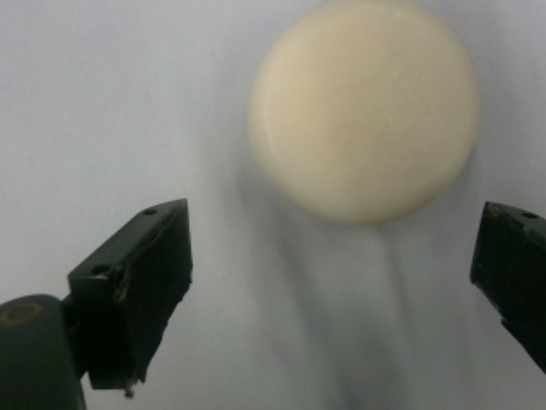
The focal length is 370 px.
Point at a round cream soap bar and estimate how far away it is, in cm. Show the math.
Location: (364, 106)
Edges: (251, 111), (476, 111)
Apparent size = 476 − 251 = 225 px
Real size ≈ 6.2 cm
Depth = focal length × real size / apparent size = 370 × 6.2 / 225 = 10.2 cm
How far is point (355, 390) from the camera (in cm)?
15.0
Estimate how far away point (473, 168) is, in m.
0.14
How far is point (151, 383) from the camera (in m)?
0.14
